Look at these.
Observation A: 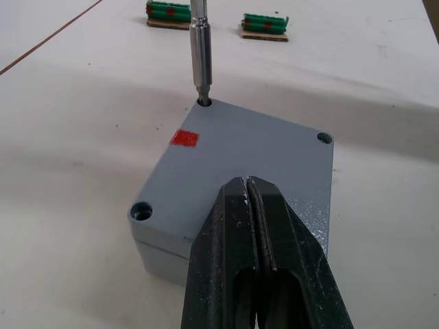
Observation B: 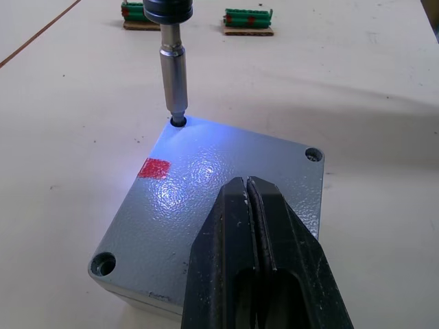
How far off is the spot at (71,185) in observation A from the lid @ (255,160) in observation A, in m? ~0.109 m
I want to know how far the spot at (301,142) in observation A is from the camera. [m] Its depth is about 0.122 m.
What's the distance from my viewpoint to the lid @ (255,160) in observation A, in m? Maybe 0.115 m.
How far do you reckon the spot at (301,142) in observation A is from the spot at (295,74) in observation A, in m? Straight line: 0.155 m.
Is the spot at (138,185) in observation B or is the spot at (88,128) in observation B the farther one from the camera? Probably the spot at (88,128) in observation B.
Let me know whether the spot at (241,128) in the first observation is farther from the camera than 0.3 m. no
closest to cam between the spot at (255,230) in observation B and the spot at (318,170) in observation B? The spot at (255,230) in observation B is in front.
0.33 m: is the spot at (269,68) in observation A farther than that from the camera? no
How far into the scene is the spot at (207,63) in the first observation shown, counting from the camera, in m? That's 0.120 m.
